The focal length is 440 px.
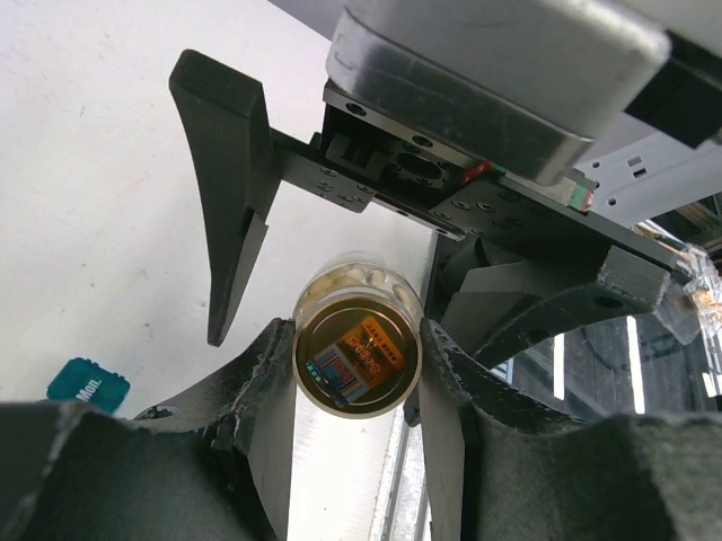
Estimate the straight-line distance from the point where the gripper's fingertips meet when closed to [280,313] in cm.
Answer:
23.5

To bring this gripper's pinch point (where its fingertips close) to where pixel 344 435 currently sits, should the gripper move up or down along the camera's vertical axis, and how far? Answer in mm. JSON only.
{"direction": "down", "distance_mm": 111}

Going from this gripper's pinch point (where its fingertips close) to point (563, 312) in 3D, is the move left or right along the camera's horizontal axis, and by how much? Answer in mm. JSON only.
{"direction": "right", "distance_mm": 64}

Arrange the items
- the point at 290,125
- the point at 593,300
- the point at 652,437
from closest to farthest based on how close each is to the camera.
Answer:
the point at 652,437 → the point at 593,300 → the point at 290,125

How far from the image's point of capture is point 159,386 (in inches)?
12.17

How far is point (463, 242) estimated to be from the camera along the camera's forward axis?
0.48 m

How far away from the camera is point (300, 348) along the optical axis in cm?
13.0

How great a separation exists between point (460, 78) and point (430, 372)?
58 millimetres

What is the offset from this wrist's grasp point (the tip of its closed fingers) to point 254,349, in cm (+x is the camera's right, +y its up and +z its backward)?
(-2.8, -0.1, 3.4)

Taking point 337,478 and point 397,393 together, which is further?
point 337,478

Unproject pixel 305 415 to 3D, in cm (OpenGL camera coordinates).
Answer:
(-0.9, -2.3, -7.3)

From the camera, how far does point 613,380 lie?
53.9 centimetres

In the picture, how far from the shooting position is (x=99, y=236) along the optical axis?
33.3 centimetres

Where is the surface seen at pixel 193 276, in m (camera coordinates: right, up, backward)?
(-0.134, -0.001, -0.353)

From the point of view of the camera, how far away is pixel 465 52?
6.6 centimetres

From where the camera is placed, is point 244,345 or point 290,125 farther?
point 290,125

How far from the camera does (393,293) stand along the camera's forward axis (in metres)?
0.15

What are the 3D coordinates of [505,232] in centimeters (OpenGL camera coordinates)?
(4.8, 1.4, -14.7)

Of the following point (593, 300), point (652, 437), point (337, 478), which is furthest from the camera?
point (337, 478)

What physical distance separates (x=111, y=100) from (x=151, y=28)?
11.0 cm

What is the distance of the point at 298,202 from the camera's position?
43.1 centimetres

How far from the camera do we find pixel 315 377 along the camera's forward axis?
0.304 feet

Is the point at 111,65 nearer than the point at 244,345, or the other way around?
the point at 244,345

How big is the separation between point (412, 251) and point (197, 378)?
25.1 centimetres

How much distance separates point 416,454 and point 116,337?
0.31m

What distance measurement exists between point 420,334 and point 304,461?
0.236 feet
